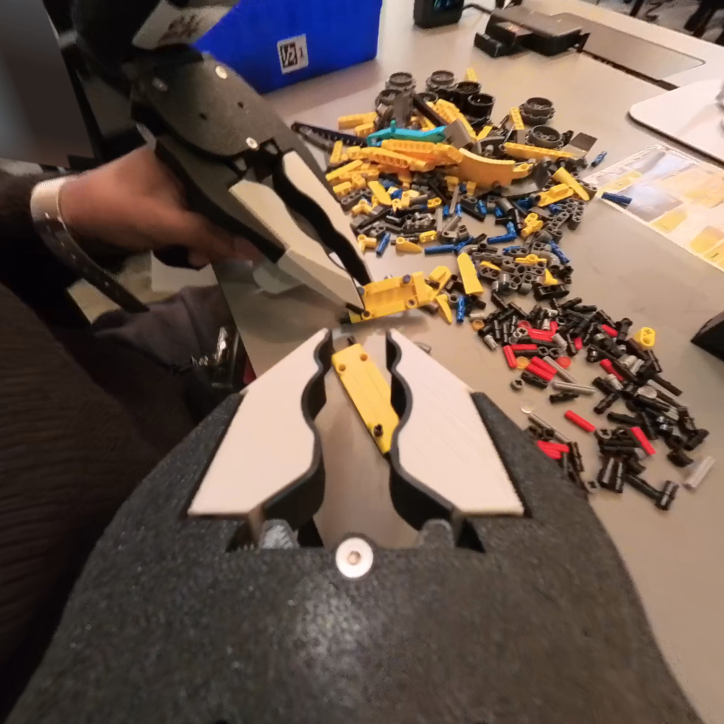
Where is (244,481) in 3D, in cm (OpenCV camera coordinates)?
(-2.6, 2.7, 6.9)

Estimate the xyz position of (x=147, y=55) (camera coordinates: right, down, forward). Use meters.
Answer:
(-0.101, -0.145, 0.147)

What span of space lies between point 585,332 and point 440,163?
0.203 metres

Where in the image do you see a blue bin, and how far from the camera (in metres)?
(290, 31), 0.380 metres

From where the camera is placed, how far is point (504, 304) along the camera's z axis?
0.738 feet

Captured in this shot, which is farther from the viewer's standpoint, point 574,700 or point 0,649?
point 0,649

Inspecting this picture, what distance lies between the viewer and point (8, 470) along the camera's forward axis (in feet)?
0.377

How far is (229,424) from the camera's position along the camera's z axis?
8.4 cm

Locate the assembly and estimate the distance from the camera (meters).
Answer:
(397, 294), 0.219 meters

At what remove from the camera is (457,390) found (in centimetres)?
9.6

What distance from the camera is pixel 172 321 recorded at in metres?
0.345

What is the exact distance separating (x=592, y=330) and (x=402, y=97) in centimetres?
31.0

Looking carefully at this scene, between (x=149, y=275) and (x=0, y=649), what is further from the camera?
(x=149, y=275)

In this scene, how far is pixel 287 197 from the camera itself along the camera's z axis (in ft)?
0.653

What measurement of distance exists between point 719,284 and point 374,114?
0.369 meters

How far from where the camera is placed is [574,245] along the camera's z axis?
25.8 centimetres

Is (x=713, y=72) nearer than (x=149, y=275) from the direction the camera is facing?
Yes

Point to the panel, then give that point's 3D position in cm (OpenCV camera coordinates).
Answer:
(365, 389), at (0.2, 1.7, 19.3)

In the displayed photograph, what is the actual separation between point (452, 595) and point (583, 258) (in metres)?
0.289

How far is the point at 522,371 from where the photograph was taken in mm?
203
